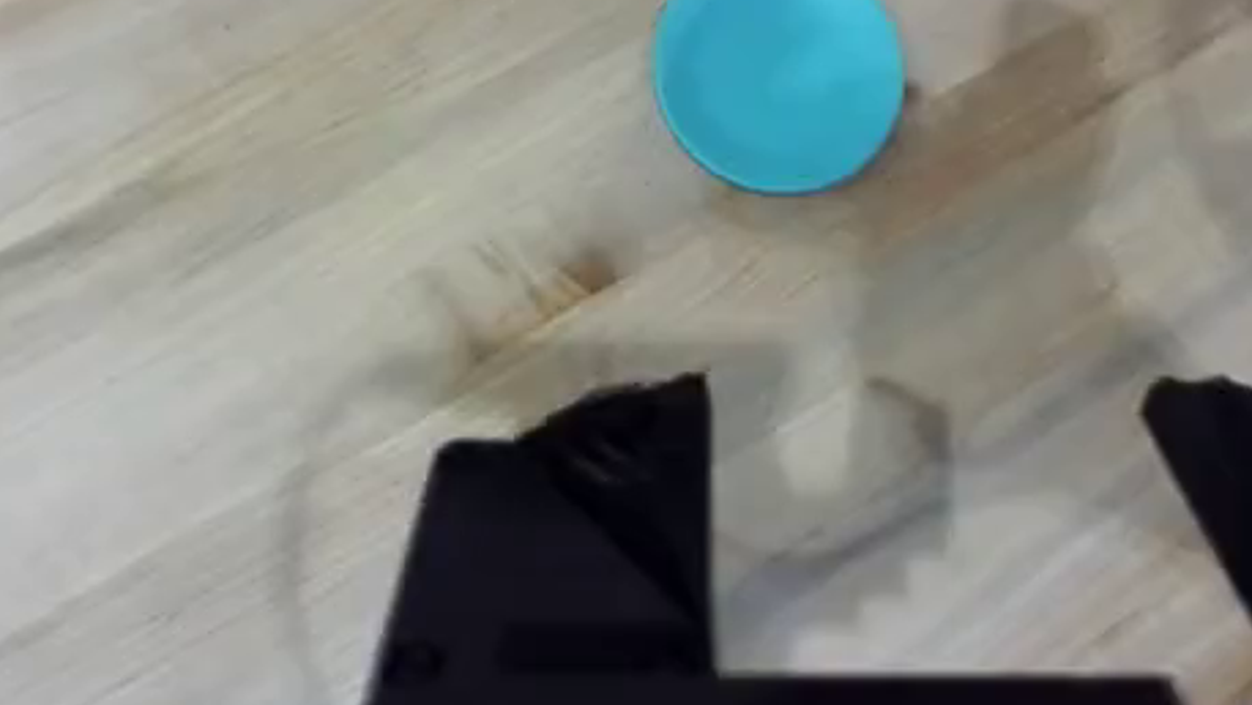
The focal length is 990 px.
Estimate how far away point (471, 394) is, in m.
0.424
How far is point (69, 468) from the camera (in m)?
0.400
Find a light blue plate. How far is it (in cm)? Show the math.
Location: (780, 56)
Endpoints: (654, 69), (903, 69)
Size in the image = 903 - 654 = 249 px
Real size ~ 11.4 cm
Distance = focal length * real size / size in the image = 990 * 11.4 / 249 = 45.3 cm
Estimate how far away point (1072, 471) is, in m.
0.455
